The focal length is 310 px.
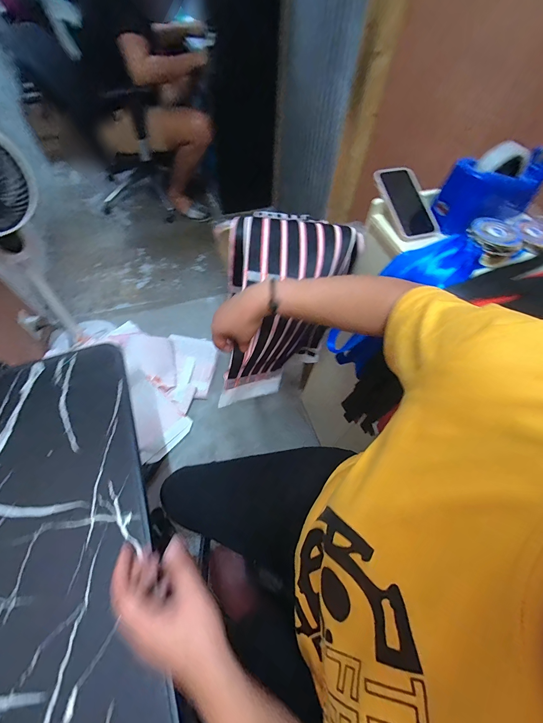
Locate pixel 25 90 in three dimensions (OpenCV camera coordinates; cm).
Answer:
(-148.0, -162.7, 183.6)

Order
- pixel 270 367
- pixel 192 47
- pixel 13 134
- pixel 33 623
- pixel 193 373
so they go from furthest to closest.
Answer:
pixel 13 134 → pixel 192 47 → pixel 193 373 → pixel 270 367 → pixel 33 623

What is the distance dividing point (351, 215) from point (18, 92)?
2.12 meters

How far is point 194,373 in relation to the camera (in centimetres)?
122.1

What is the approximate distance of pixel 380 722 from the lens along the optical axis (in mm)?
207

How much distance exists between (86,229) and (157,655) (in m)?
2.15

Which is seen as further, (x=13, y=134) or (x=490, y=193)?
(x=13, y=134)

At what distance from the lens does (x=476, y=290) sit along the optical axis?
46.6cm

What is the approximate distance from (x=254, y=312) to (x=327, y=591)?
324 mm

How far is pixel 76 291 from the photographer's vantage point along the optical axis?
1486mm

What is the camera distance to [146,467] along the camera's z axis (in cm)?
105.2

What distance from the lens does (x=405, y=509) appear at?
8.66 inches

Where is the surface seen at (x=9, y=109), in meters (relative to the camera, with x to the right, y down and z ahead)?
(-1.516, -1.461, 1.769)

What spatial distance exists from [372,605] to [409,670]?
0.04 meters

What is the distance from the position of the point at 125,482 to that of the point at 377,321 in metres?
0.42

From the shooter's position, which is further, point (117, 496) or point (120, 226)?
point (120, 226)

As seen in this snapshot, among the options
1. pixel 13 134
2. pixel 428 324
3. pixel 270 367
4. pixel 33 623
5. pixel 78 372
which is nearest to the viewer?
pixel 428 324

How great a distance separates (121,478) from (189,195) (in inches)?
71.94

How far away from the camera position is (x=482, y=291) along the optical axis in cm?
46.3

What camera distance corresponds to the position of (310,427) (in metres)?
1.18

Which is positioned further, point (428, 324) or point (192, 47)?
point (192, 47)

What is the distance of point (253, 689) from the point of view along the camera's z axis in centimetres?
28.2

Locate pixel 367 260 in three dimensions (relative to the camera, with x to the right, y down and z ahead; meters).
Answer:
(0.194, -0.203, 0.615)
